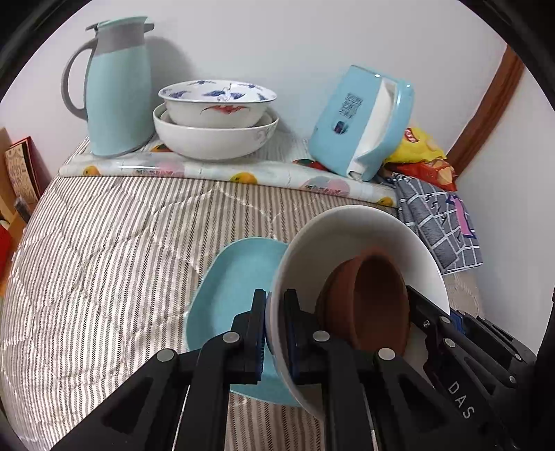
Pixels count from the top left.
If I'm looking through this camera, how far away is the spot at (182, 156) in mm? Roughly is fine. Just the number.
271
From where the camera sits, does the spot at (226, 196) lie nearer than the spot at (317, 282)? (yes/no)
no
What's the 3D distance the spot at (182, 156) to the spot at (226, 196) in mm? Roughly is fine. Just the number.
94
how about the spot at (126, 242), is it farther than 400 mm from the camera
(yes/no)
no
